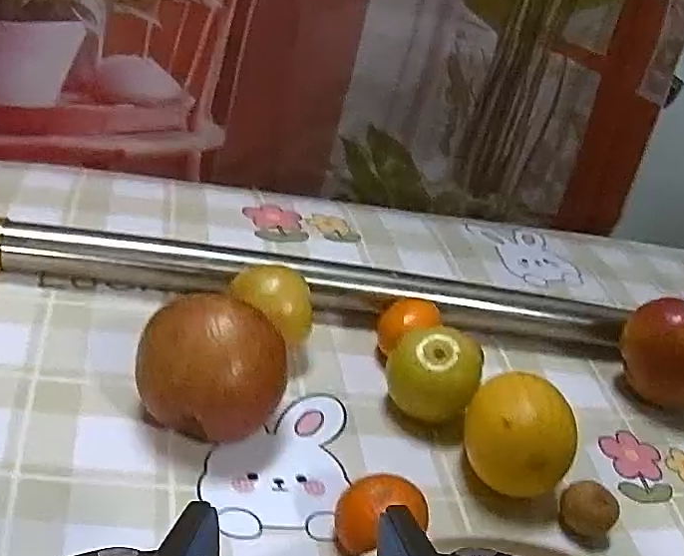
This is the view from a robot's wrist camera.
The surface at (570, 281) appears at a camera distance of 21.6in.
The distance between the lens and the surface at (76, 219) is 17.8in.
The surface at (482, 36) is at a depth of 28.4in.
